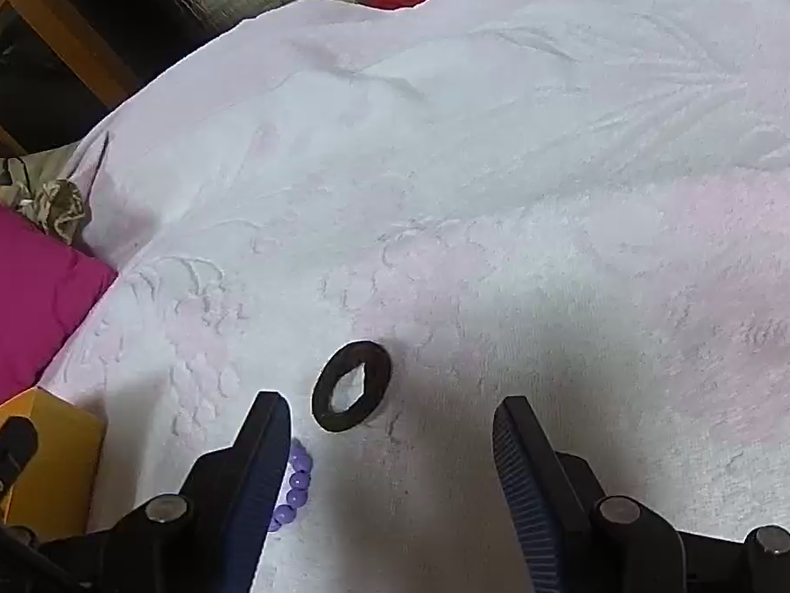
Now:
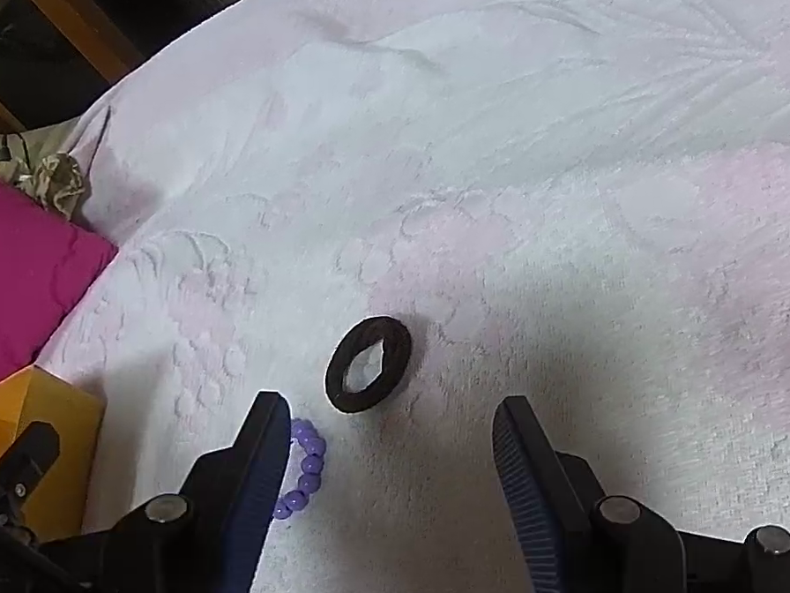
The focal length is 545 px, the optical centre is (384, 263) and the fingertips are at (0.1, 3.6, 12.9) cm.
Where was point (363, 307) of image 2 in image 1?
[347, 331]
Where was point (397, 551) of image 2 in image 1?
[383, 559]
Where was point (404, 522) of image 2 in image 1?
[389, 532]
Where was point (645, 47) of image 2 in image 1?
[620, 73]
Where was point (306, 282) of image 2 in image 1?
[295, 307]
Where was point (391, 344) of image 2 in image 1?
[372, 367]
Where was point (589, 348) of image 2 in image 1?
[556, 369]
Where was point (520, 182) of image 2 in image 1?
[494, 210]
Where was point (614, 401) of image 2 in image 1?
[580, 419]
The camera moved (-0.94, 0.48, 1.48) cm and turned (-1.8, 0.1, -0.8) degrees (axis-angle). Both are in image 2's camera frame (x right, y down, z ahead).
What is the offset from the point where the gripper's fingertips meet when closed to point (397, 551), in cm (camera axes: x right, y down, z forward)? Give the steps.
Match in image 1: (383, 559)
Lens distortion: too large to triangulate
Depth ≈ 18.2 cm
Right of the camera ≈ 0.5 cm
Down from the camera ≈ 10.7 cm
Offset = (right, down, depth) − fingertips = (0.5, 10.7, 18.2) − (0.1, 3.6, 12.9) = (0.4, 7.1, 5.3) cm
Would the fingertips close on that exact spot? no
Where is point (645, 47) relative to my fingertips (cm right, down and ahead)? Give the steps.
Match in image 1: (620, 73)
Lens distortion: too large to triangulate
Depth ≈ 26.8 cm
Right of the camera ≈ 15.0 cm
Down from the camera ≈ -12.4 cm
Offset = (right, down, depth) − fingertips = (15.0, -12.4, 26.8) − (0.1, 3.6, 12.9) = (14.9, -16.0, 13.9) cm
Would the fingertips close on that exact spot? no
